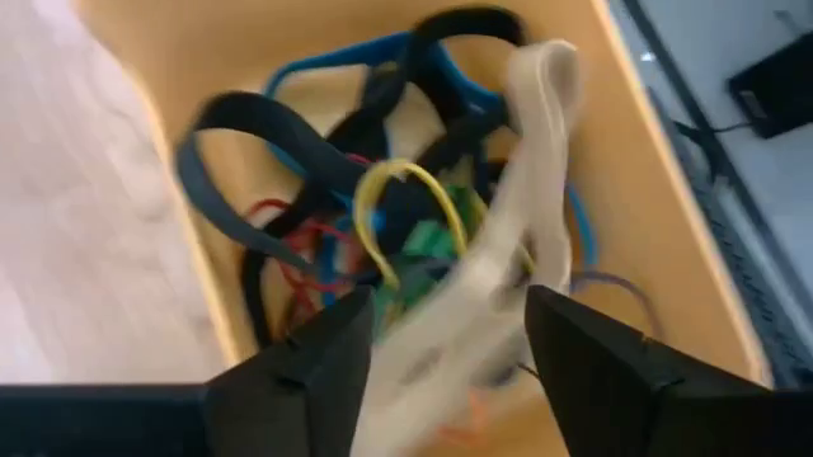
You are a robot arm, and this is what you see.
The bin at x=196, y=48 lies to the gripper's left.
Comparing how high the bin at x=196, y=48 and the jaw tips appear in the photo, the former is higher.
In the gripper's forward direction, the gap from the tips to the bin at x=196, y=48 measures 5.8 centimetres.
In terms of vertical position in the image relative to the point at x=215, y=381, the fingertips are further up.
